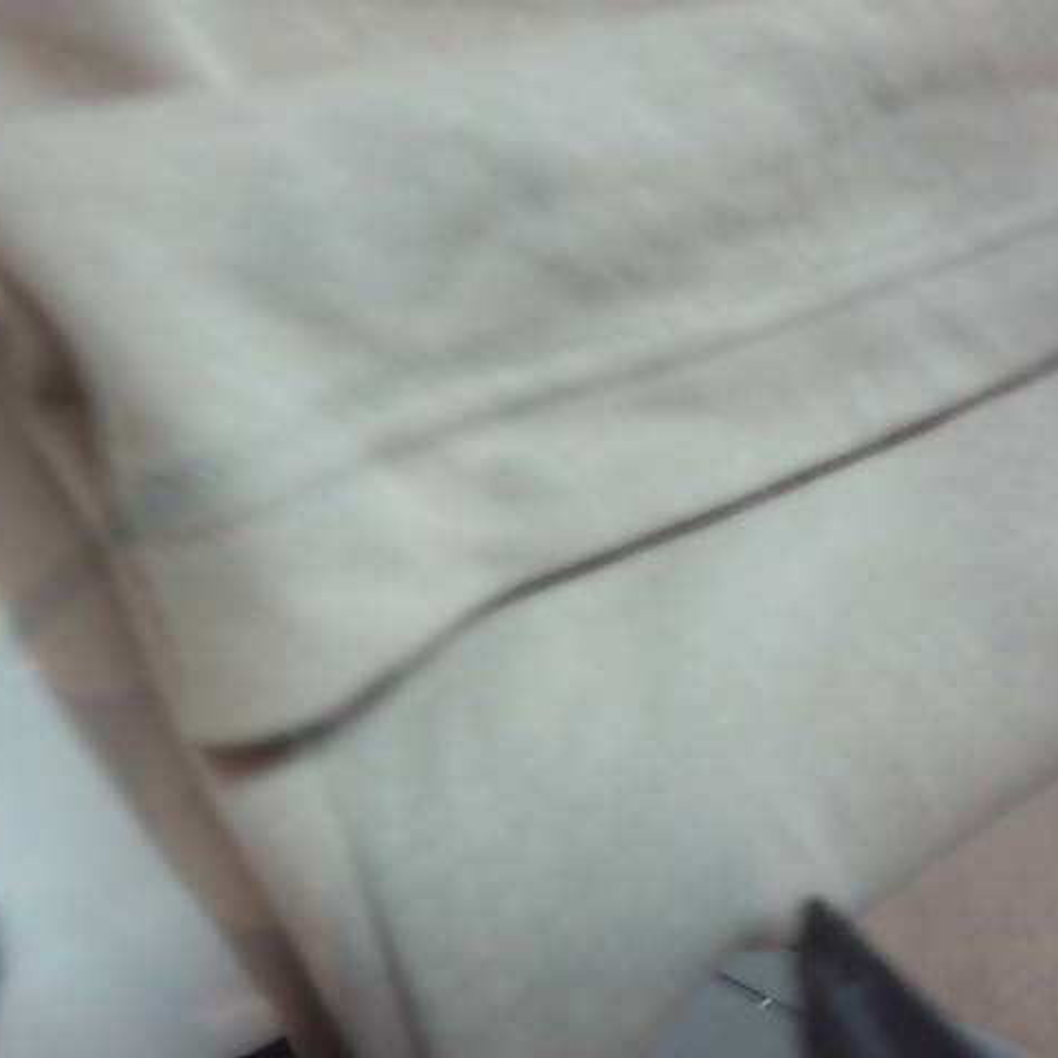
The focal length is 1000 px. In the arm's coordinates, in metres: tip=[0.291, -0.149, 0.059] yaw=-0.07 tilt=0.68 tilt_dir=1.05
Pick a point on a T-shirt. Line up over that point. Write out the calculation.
T-shirt: at (640, 474)
Going straight down, the gripper lands at: (355, 897)
Gap right in the image: about 0.040 m
Gap up in the image: about 0.050 m
Image right, in the arm's axes = (cos(yaw), sin(yaw)) = (cos(-0.07), sin(-0.07)) = (0.998, -0.070)
Image up, in the arm's axes = (-sin(yaw), cos(yaw)) = (0.070, 0.998)
Move = gap right * image right + gap up * image up = 0.040 * (0.998, -0.070) + 0.050 * (0.070, 0.998) = (0.043, 0.047) m
Goal = tip + move = (0.291, -0.149) + (0.043, 0.047) = (0.334, -0.102) m
Distance to move = sqrt(0.043^2 + 0.047^2) = 0.064 m
Lined up before the move (within 0.02 m)? 0.064 >= 0.02, so no
